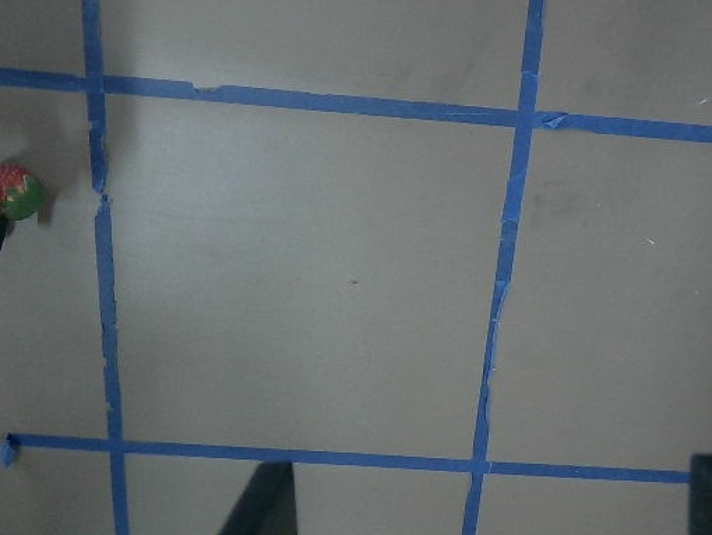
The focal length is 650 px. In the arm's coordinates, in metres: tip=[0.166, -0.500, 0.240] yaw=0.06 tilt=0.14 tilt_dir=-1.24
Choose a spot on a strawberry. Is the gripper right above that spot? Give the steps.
Strawberry: pixel (16, 192)
Spot straight below the gripper: (447, 241)
Offset right in the image: about -0.236 m
Offset up in the image: about 0.042 m
Image right, in the arm's axes = (cos(yaw), sin(yaw)) = (cos(0.06), sin(0.06)) = (0.998, 0.060)
Image up, in the arm's axes = (-sin(yaw), cos(yaw)) = (-0.060, 0.998)
Move = offset right * image right + offset up * image up = -0.236 * (0.998, 0.060) + 0.042 * (-0.060, 0.998) = (-0.238, 0.028) m
New position = tip + move = (0.166, -0.500) + (-0.238, 0.028) = (-0.072, -0.472) m
Length of the move = sqrt((-0.238)^2 + 0.028^2) = 0.240 m
Lined up (within 0.02 m)? 0.240 >= 0.02, so no
